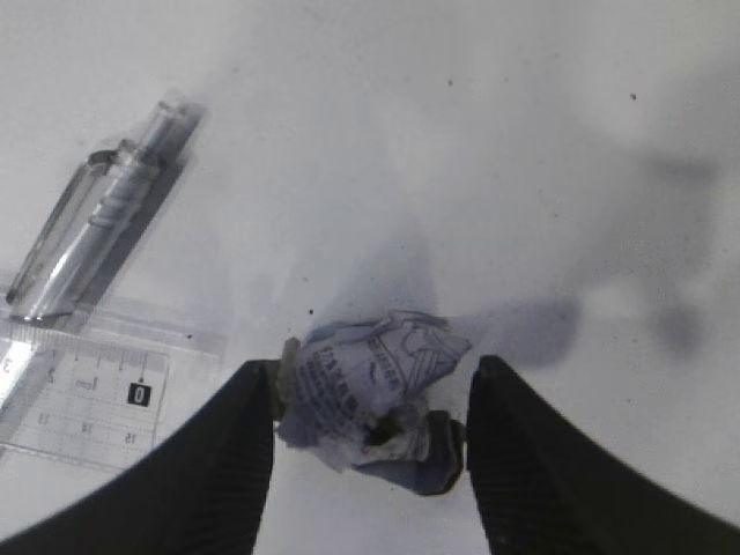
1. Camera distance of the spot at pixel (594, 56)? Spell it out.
thirteen centimetres
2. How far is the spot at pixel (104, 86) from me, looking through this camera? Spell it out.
thirteen centimetres
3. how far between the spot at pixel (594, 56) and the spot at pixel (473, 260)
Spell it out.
five centimetres
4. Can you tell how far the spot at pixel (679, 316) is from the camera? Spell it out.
fourteen centimetres
